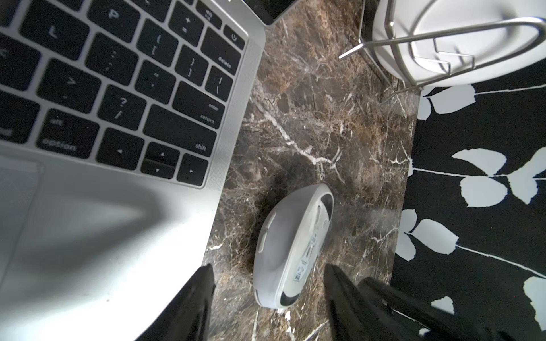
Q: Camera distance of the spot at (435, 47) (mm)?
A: 219 mm
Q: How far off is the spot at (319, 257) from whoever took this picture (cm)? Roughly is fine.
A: 25 cm
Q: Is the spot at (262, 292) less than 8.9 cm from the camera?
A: No
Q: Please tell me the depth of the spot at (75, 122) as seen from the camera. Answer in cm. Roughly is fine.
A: 8 cm
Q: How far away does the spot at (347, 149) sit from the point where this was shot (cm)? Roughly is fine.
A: 27 cm
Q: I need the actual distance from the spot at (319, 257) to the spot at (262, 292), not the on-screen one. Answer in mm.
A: 127 mm
